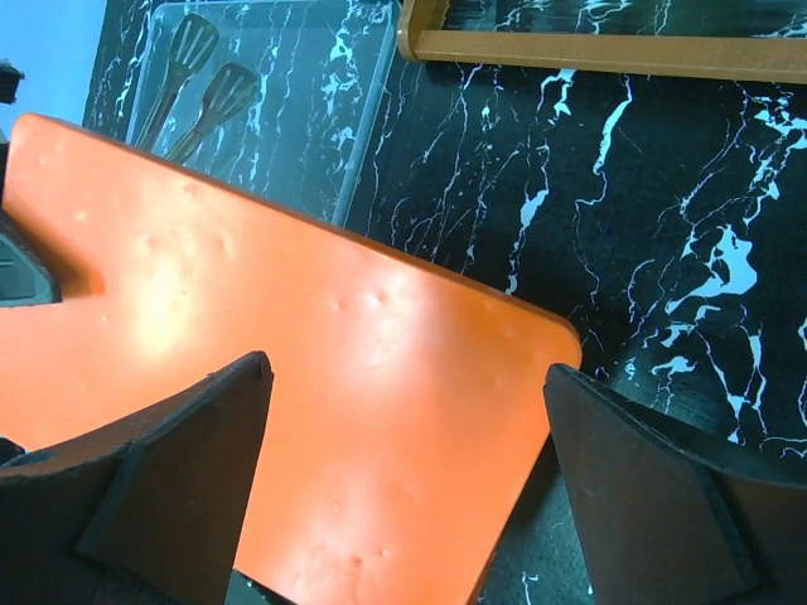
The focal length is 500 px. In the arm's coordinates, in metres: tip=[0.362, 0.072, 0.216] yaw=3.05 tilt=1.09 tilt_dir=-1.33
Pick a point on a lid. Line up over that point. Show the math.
Lid: pixel (293, 150)
Spot straight below the gripper: (496, 371)
Gap right in the image ≈ -0.251 m
Gap up in the image ≈ 0.211 m
Image right, in the arm's axes = (cos(yaw), sin(yaw)) = (cos(3.05), sin(3.05)) = (-0.996, 0.091)
Image up, in the arm's axes = (-sin(yaw), cos(yaw)) = (-0.091, -0.996)
Move = gap right × image right + gap up × image up = -0.251 × (-0.996, 0.091) + 0.211 × (-0.091, -0.996) = (0.231, -0.233) m
Target = tip + move = (0.362, 0.072) + (0.231, -0.233) = (0.593, -0.161) m
Distance to move = √(0.231² + (-0.233)²) = 0.328 m
Lined up before the move (within 0.02 m)? 0.328 ≥ 0.02, so no
